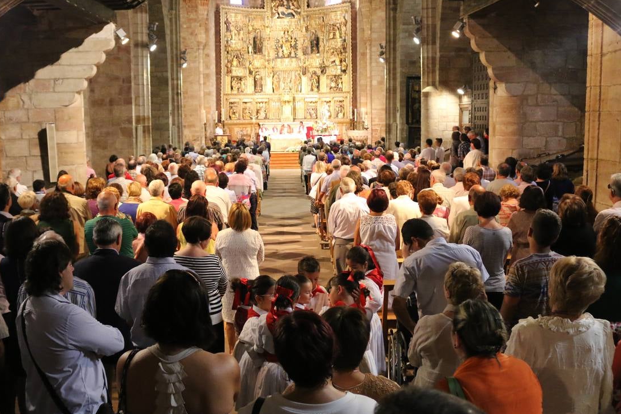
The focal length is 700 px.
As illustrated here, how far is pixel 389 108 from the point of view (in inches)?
906

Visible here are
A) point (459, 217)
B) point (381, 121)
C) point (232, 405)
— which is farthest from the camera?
point (381, 121)

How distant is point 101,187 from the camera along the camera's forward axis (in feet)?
23.4

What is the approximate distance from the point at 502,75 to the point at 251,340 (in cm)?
1004

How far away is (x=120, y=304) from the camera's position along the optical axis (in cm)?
411

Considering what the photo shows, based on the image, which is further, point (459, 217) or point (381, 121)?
point (381, 121)

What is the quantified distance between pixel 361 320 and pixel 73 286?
165 centimetres

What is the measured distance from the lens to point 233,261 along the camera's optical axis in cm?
586

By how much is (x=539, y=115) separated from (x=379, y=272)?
348 inches

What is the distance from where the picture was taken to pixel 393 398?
53.8 inches

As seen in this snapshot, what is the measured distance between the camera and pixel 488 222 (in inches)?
214

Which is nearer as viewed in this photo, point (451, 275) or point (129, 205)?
point (451, 275)

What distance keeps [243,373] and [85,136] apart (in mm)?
12077

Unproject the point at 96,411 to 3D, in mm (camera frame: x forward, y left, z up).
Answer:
(3119, 968, -924)

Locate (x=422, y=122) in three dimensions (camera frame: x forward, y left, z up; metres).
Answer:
(17.58, -2.78, 2.11)

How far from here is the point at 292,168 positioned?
1150 inches

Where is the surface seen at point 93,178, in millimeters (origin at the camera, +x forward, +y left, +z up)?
(7079, 2219, 290)

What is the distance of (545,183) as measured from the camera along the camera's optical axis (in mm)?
8310

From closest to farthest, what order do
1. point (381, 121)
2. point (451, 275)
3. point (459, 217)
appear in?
point (451, 275) < point (459, 217) < point (381, 121)

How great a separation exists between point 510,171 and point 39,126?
7915 mm

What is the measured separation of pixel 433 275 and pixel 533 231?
671 millimetres

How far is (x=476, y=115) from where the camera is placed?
1627 cm

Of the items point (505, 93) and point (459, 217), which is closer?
point (459, 217)
